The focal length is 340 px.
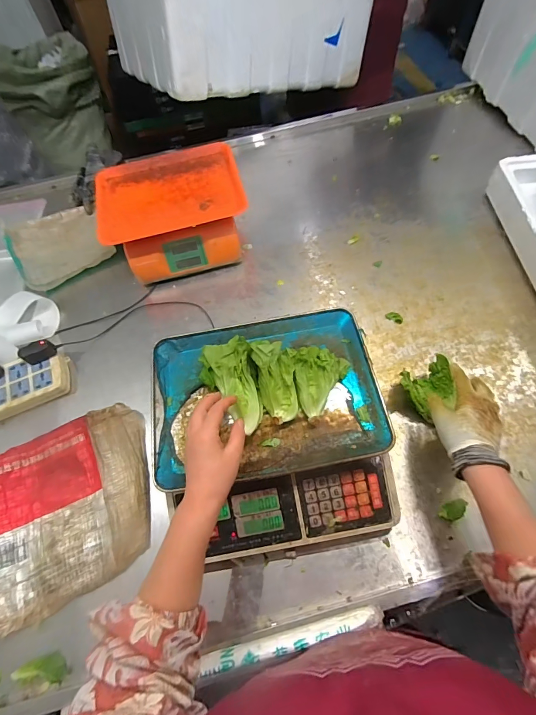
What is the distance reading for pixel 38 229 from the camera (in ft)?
2.72

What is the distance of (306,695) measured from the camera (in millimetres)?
233

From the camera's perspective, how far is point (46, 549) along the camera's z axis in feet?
1.68

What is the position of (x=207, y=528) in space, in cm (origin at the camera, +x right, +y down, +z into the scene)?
(-6.4, 17.9, 36.1)

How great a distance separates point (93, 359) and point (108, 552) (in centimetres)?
35.4

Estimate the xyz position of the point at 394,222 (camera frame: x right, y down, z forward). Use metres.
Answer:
(0.284, -0.304, 0.775)

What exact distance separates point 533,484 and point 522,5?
1.01 meters

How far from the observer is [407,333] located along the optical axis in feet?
2.14

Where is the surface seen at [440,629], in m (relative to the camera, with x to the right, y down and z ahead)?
(0.529, 0.836, 1.056)

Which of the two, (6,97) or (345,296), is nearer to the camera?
(345,296)

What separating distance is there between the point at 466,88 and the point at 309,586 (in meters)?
1.27

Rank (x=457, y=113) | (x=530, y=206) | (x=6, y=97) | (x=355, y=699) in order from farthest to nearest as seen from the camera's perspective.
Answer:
1. (x=6, y=97)
2. (x=457, y=113)
3. (x=530, y=206)
4. (x=355, y=699)

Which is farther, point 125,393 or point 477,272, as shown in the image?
point 477,272

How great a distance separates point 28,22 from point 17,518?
1803 millimetres

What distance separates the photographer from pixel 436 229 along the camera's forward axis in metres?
0.78

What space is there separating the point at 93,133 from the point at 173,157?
41.81 inches

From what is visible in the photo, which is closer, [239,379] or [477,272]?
[239,379]

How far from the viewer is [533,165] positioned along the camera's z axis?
72.4cm

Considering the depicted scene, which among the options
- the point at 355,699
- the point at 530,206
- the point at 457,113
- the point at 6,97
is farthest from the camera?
the point at 6,97

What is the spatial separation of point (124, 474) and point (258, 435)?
25.1cm

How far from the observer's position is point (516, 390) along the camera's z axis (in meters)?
0.59

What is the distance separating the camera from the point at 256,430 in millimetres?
485

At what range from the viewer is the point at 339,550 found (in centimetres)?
49.7
